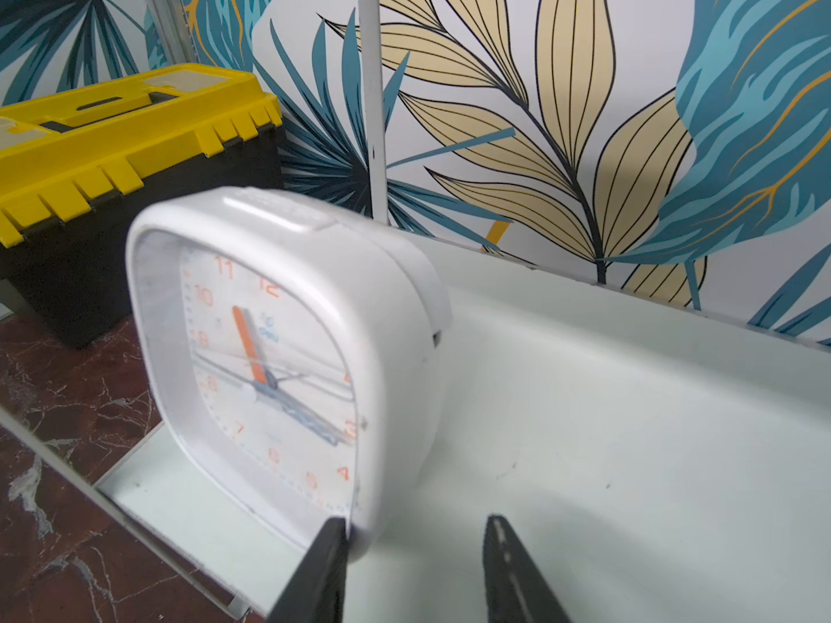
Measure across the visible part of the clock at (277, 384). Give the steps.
Physical size ~ 9.7 cm
Edges: (262, 521), (298, 195)
Size in the image = sqrt((298 - 262)**2 + (521 - 195)**2) = 328 px
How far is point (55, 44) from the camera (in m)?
0.477
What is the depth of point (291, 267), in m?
0.078
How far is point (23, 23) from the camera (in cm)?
44.7
